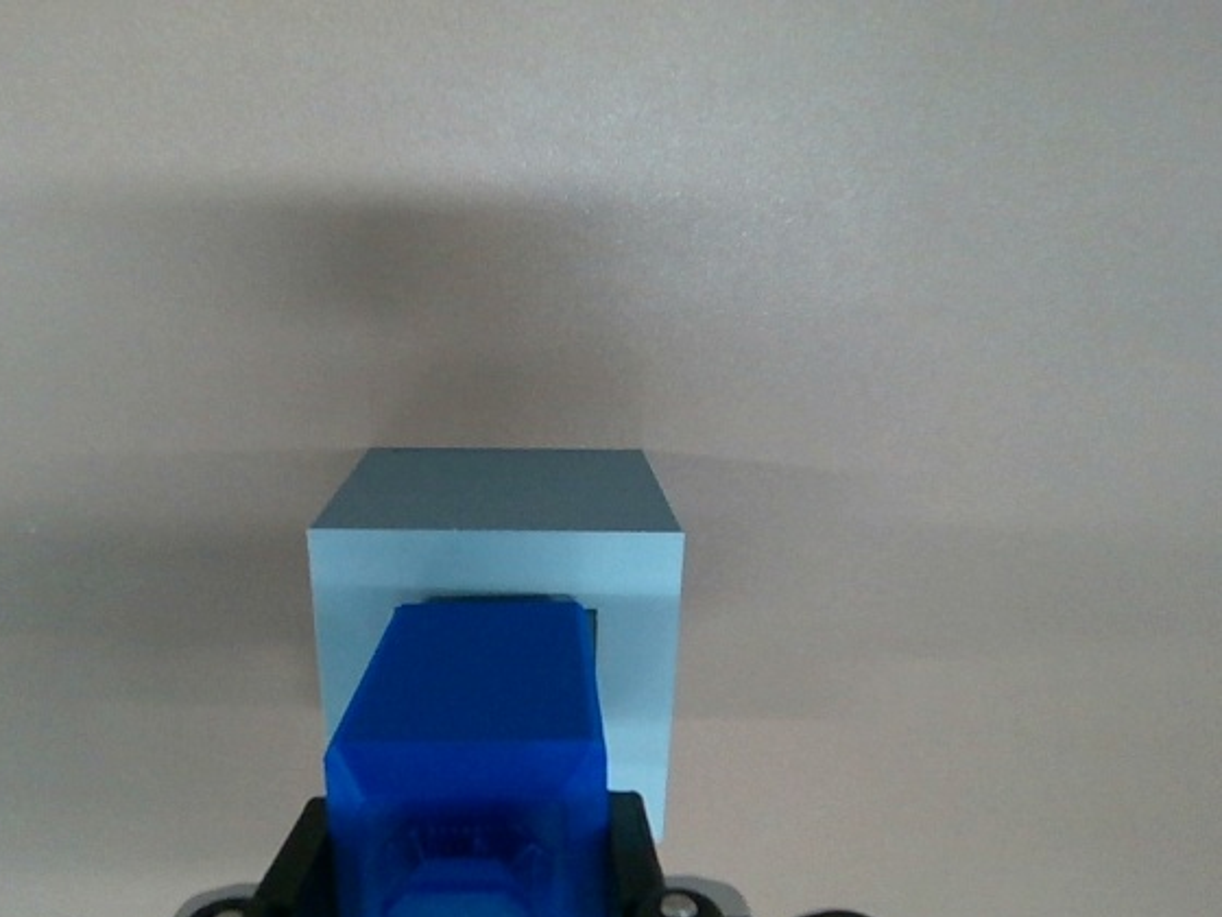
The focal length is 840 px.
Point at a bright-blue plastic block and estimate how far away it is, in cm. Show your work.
Location: (468, 752)
Edges: (329, 810), (604, 798)
Size in pixels = √((604 − 329)² + (810 − 798)²) = 275 px
Actual size ≈ 4.4 cm
Depth = focal length × actual size ÷ size in pixels = 840 × 4.4 ÷ 275 = 13.4 cm
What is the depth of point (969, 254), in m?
0.261
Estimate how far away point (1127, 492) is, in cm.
28.4
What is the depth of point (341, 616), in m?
0.211
